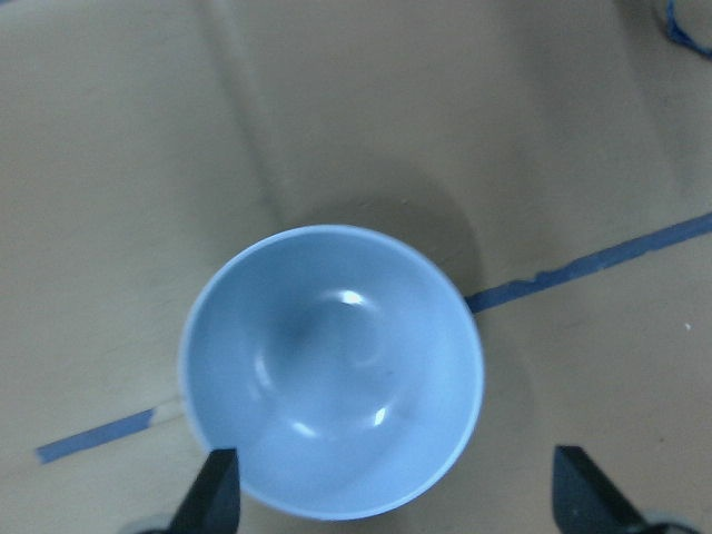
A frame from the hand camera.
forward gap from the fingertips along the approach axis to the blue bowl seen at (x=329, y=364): 0.117m
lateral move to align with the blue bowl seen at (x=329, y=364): Left: 0.028m
